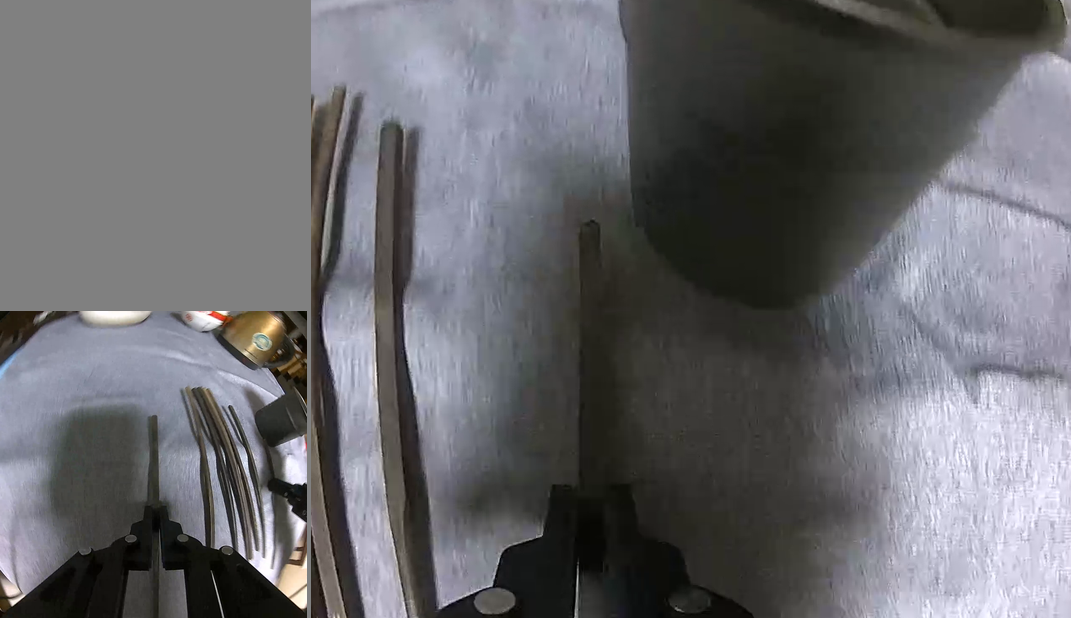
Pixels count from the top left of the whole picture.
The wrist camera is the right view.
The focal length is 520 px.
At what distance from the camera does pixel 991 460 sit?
0.134 metres

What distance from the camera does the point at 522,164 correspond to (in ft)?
0.494

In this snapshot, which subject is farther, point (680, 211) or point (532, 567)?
point (680, 211)

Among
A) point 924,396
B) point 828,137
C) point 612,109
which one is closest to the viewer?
point 828,137

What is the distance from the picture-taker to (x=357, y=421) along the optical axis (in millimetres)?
119

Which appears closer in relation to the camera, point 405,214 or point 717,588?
point 717,588

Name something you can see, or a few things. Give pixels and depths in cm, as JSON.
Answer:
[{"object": "dark grey cup", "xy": [795, 104], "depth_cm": 7.0}]

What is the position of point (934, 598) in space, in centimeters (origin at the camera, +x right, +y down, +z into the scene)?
(7.4, 7.8, 12.1)

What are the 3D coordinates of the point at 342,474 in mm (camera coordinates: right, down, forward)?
(-94, 45, 114)

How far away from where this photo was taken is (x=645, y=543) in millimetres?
93

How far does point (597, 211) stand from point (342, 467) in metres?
0.104

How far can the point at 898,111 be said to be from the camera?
6.6 centimetres

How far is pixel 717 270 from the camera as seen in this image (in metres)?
0.129

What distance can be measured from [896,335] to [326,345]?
0.549ft

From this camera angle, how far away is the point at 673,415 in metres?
0.130

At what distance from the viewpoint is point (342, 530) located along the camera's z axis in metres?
0.108

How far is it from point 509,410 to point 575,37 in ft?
0.449

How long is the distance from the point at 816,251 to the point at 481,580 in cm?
11.3
